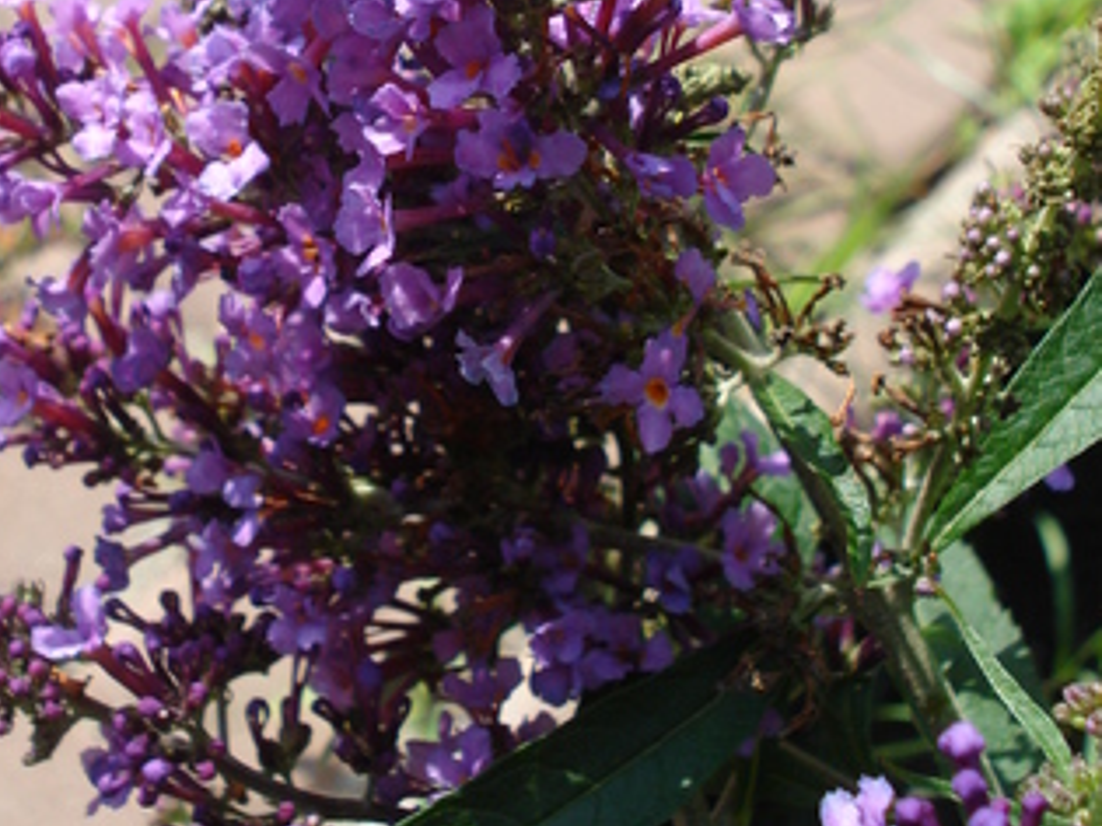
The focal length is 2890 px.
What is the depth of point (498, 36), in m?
0.354
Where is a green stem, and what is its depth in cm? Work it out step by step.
Pixel: (907, 652)
Edge pixels: (876, 586), (942, 729)
Size in pixels = √((942 - 876)² + (729 - 586)²) = 157 px
True size ≈ 2.2 cm
Distance from the camera = focal length · true size / size in pixels = 2890 · 2.2 / 157 = 40.5 cm
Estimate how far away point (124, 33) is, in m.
0.408
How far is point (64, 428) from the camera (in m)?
0.414
